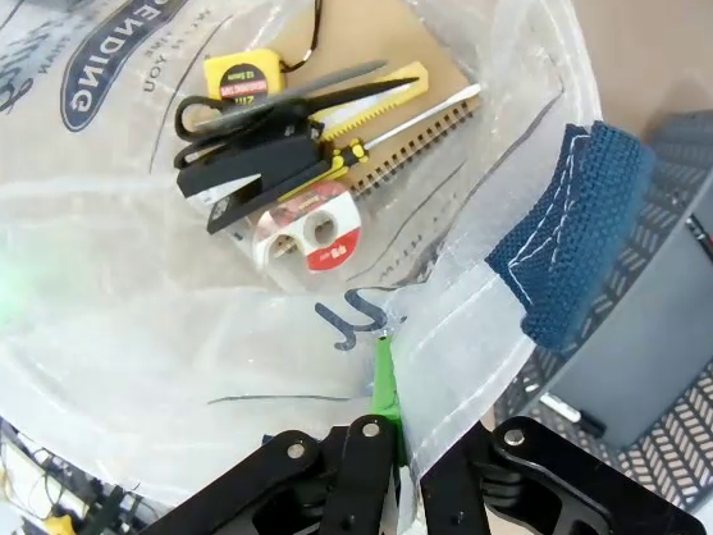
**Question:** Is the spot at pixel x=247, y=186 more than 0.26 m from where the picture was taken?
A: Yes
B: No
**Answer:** A: Yes

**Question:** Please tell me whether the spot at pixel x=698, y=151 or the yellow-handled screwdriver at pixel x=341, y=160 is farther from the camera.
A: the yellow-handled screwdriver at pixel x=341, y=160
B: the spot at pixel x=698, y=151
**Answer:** A: the yellow-handled screwdriver at pixel x=341, y=160

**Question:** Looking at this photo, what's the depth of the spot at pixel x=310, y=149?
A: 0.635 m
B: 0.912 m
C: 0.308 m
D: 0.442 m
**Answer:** C: 0.308 m

